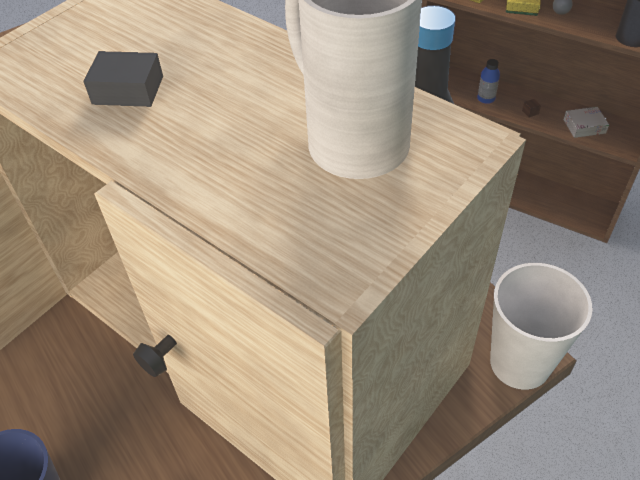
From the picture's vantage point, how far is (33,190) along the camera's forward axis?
62.3cm

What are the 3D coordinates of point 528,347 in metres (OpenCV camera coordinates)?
(0.171, 0.088, 0.574)

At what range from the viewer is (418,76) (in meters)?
0.532

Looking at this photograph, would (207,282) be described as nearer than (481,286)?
Yes

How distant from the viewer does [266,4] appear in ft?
9.090

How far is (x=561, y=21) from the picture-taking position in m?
1.595

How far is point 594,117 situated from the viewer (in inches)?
69.69

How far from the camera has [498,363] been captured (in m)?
0.633

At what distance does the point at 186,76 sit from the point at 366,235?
0.644 ft

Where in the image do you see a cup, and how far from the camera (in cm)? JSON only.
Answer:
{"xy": [539, 314], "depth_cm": 64.5}

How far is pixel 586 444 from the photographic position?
157.0 centimetres

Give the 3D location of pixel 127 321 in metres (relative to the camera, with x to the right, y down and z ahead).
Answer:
(-0.191, 0.081, 0.696)

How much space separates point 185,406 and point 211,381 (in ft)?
0.419

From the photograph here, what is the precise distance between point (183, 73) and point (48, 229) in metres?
0.247

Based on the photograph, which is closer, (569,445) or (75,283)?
(75,283)

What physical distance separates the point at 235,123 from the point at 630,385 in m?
1.492

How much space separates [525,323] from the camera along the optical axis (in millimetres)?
659

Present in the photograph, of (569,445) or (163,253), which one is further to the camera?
(569,445)
